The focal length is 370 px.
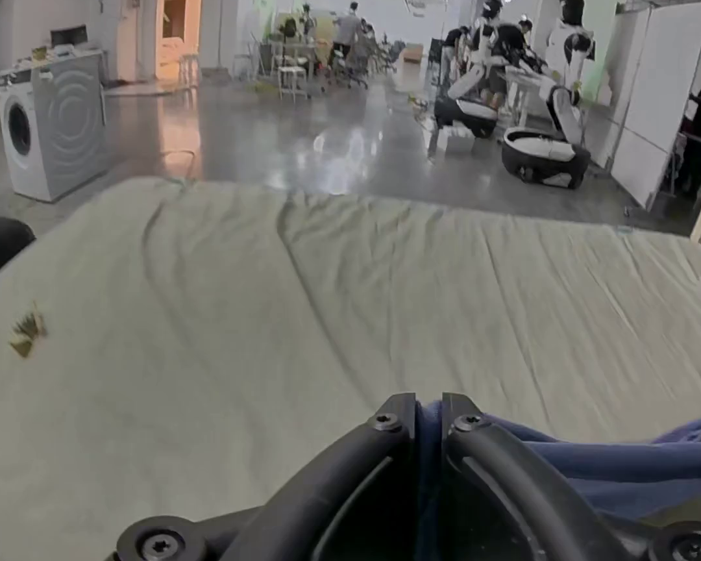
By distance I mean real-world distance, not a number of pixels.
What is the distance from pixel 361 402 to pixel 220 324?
0.834ft

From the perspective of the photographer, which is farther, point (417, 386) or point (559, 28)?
point (559, 28)

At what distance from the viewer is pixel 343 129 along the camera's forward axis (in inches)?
140.40

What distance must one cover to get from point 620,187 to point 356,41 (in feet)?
15.970

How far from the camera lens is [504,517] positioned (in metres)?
0.062

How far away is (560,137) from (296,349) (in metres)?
2.955

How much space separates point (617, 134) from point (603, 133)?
0.296 meters

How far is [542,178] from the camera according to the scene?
2.500 metres

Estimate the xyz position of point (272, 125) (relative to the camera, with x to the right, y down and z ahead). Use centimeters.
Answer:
(-85.4, -156.4, 358.8)

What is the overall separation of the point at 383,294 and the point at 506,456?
58.1 cm

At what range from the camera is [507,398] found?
18.45 inches

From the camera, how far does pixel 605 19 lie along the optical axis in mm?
2435

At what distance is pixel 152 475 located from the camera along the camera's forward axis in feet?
1.187

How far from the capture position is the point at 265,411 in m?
0.452

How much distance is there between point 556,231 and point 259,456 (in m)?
0.889

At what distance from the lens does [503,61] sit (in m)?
2.989

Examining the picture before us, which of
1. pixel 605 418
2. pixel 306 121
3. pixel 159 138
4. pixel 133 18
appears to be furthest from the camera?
pixel 133 18

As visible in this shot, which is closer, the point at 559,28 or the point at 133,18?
the point at 559,28

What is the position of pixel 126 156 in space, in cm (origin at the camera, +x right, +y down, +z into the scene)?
(-197.2, -97.5, 274.3)

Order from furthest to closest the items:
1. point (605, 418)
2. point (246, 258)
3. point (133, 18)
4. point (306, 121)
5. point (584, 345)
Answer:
point (133, 18) → point (306, 121) → point (246, 258) → point (584, 345) → point (605, 418)

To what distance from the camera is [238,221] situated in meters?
0.843

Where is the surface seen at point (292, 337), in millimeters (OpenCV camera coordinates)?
(-89, 87, 558)

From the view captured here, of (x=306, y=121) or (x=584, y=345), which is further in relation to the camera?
(x=306, y=121)
